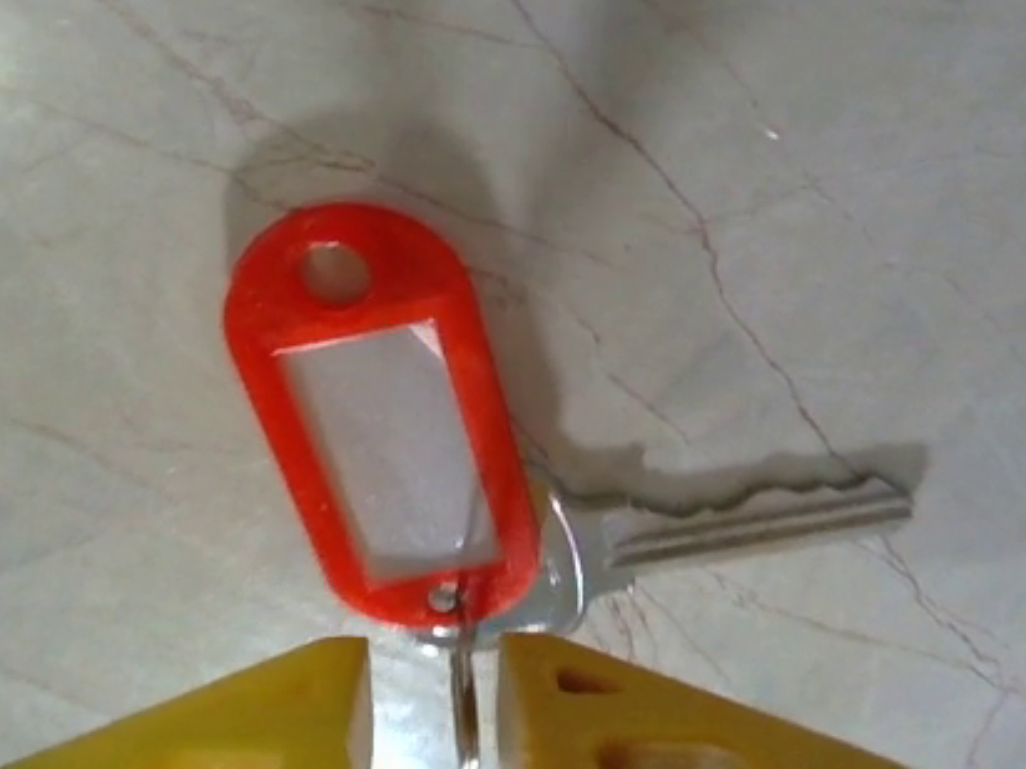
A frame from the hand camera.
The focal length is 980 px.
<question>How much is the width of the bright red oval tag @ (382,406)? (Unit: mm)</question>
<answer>Roughly 22 millimeters.</answer>
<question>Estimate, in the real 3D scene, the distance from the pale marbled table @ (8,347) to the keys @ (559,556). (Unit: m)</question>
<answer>My estimate is 0.058 meters.</answer>
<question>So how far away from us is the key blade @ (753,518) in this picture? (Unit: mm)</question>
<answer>Somewhere near 99 millimeters.</answer>
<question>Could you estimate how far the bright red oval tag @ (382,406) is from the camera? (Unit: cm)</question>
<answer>9.2 centimeters from the camera.</answer>
